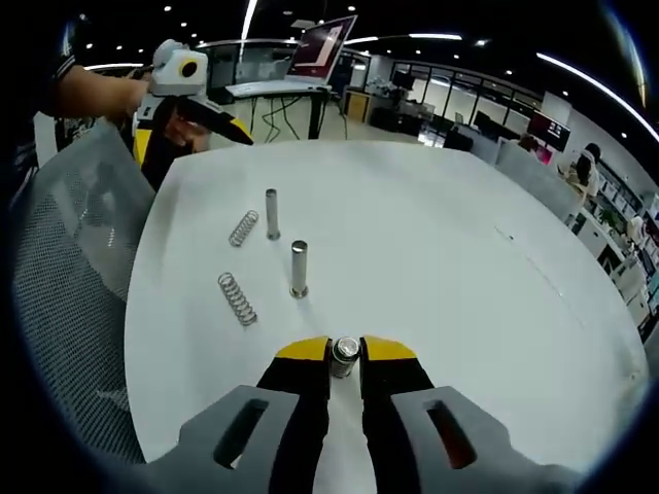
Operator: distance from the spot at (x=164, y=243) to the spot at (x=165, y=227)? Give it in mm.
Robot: Somewhere around 34 mm.
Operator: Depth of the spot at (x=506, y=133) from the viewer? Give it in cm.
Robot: 300.9 cm, roughly.
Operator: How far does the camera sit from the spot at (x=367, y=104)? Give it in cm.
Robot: It's about 413.7 cm away.
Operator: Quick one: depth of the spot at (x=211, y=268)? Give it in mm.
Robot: Somewhere near 198 mm.
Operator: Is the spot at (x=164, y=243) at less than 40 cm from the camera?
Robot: yes
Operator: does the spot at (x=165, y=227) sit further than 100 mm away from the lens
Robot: yes
